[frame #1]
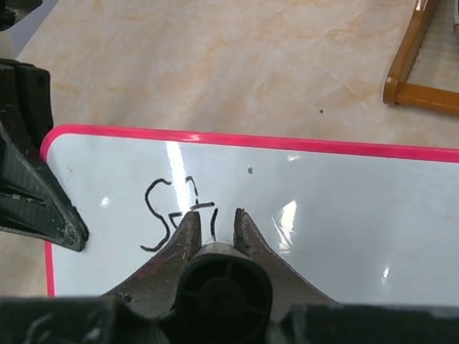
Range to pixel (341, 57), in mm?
447mm
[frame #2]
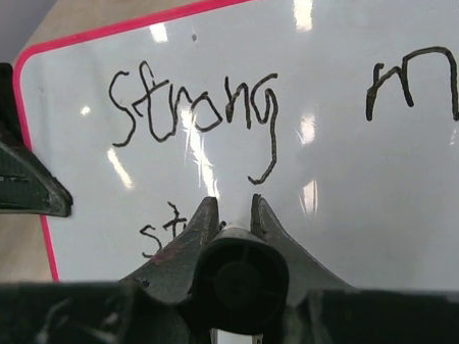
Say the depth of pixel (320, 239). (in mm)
200mm
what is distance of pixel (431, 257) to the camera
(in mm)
177mm
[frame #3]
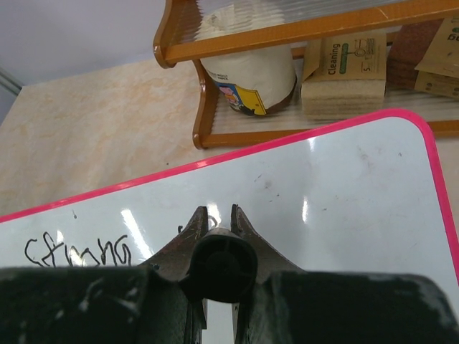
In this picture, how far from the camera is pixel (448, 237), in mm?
171mm
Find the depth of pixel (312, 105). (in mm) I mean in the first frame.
432mm
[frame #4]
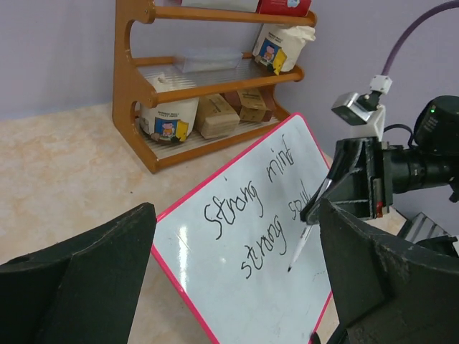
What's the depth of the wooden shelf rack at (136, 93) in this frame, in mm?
535mm
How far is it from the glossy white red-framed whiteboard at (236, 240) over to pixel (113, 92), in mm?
440mm
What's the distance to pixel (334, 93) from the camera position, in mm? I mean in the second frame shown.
181mm
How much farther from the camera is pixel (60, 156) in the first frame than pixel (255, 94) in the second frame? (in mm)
55mm
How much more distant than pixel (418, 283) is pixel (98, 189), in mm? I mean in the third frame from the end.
79mm
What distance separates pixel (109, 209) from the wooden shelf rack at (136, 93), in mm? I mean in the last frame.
223mm
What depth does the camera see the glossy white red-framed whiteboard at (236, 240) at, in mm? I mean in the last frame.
376mm
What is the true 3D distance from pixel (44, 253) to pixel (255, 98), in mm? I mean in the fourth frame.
773mm
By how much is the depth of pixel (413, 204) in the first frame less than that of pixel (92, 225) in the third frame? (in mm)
56mm
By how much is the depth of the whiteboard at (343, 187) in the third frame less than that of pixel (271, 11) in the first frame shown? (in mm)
331mm
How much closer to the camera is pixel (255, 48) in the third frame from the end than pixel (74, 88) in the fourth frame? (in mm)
446mm
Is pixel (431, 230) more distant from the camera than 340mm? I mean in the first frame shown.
no
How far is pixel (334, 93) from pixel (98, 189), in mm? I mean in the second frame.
161mm
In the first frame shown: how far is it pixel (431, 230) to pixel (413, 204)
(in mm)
13mm
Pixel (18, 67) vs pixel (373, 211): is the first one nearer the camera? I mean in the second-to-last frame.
no
